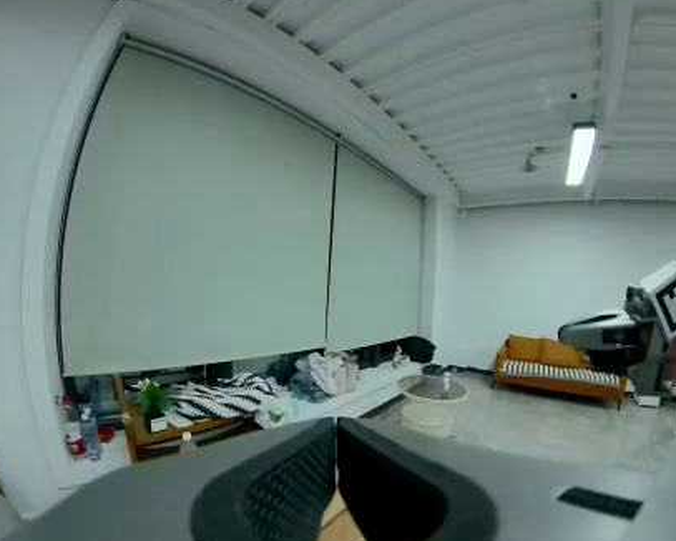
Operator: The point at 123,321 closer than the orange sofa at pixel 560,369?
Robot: yep
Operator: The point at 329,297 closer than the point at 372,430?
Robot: nope
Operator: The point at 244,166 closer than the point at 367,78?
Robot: yep
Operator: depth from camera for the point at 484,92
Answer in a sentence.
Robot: The point at 484,92 is at a depth of 176cm.
